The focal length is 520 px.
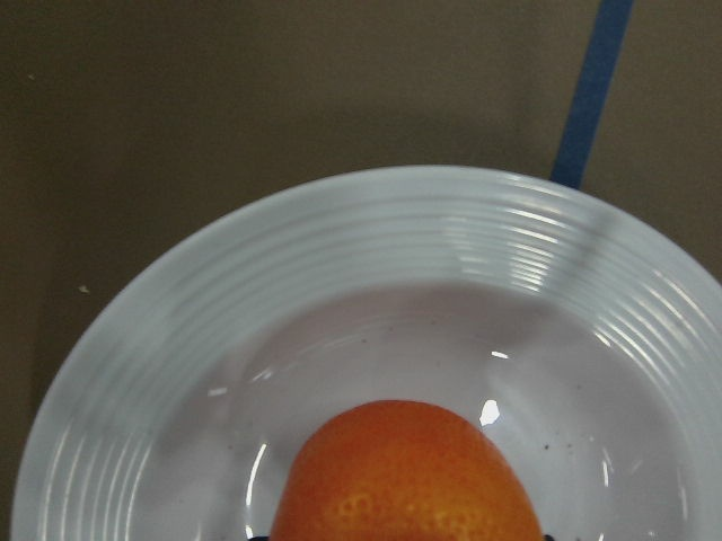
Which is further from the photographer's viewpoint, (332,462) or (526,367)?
(526,367)

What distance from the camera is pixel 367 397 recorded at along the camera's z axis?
0.537 feet

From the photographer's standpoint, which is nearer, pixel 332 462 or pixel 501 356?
pixel 332 462

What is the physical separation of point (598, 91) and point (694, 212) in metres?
0.051

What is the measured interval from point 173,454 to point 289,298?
0.184 feet

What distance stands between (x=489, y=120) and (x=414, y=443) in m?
0.098

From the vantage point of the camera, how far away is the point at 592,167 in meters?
0.164

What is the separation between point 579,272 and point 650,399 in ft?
0.147

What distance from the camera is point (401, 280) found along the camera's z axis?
13.4 cm

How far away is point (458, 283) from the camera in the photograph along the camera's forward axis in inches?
5.36

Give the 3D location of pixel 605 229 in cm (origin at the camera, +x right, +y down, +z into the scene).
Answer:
(6.1, -1.1, 13.0)

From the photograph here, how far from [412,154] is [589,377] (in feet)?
0.274

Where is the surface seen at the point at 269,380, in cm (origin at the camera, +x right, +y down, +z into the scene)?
(-2.7, 3.2, 15.5)

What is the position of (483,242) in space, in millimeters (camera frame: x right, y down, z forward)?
(30, -8, 131)

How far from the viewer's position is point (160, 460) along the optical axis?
14.1 centimetres

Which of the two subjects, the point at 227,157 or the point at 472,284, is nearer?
the point at 472,284

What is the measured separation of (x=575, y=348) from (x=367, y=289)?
62mm

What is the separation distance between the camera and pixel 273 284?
13.0 cm

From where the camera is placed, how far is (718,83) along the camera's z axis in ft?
0.532

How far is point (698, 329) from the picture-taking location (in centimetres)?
13.8

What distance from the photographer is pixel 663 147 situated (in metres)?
0.165
